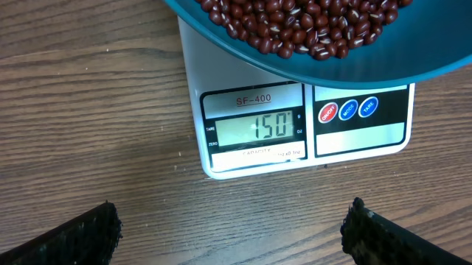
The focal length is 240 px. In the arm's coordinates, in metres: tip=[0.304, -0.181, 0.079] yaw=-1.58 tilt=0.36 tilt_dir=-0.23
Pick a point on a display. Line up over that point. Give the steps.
Display: pixel (269, 126)
Where the gripper would land: (226, 170)
Gap right in the image ≈ 0.029 m
Gap up in the image ≈ 0.031 m
Image right, in the arm's axes = (cos(yaw), sin(yaw)) = (cos(-1.58), sin(-1.58)) = (-0.009, -1.000)
Image up, in the arm's axes = (-sin(yaw), cos(yaw)) = (1.000, -0.009)
Move = gap right * image right + gap up * image up = 0.029 * (-0.009, -1.000) + 0.031 * (1.000, -0.009) = (0.031, -0.029) m
New position = tip + move = (0.304, -0.181) + (0.031, -0.029) = (0.335, -0.210) m
Distance to move = sqrt(0.031^2 + (-0.029)^2) = 0.042 m
Already lined up (within 0.02 m)? 0.042 >= 0.02, so no
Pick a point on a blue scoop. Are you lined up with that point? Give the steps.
Blue scoop: pixel (422, 48)
Where the gripper would land: (226, 170)
Gap right in the image ≈ 0.079 m
Gap up in the image ≈ 0.070 m
Image right, in the arm's axes = (cos(yaw), sin(yaw)) = (cos(-1.58), sin(-1.58)) = (-0.009, -1.000)
Image up, in the arm's axes = (-sin(yaw), cos(yaw)) = (1.000, -0.009)
Move = gap right * image right + gap up * image up = 0.079 * (-0.009, -1.000) + 0.070 * (1.000, -0.009) = (0.069, -0.080) m
New position = tip + move = (0.304, -0.181) + (0.069, -0.080) = (0.373, -0.261) m
Distance to move = sqrt(0.069^2 + (-0.080)^2) = 0.106 m
Lined up (within 0.02 m)? 0.106 >= 0.02, so no
